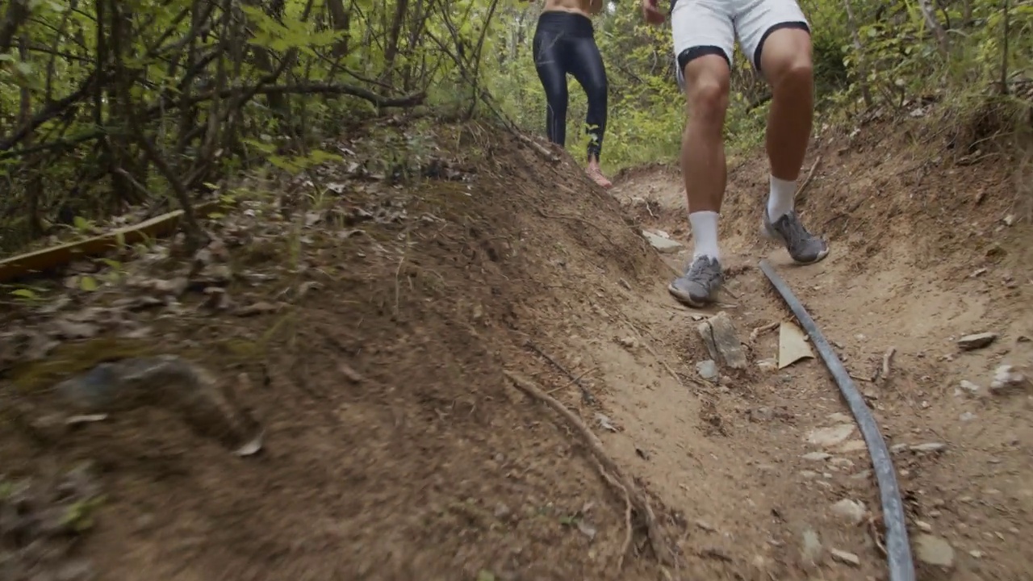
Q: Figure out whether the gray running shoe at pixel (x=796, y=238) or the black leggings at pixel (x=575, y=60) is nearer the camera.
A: gray running shoe
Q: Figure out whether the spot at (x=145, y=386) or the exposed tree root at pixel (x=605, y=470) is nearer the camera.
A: spot at (x=145, y=386)
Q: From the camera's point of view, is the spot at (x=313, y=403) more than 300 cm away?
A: No
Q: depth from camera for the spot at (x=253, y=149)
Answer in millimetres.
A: 2104
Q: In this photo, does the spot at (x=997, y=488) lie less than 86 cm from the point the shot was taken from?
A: No
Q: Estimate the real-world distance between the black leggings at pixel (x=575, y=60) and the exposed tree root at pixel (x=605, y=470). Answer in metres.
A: 2.839
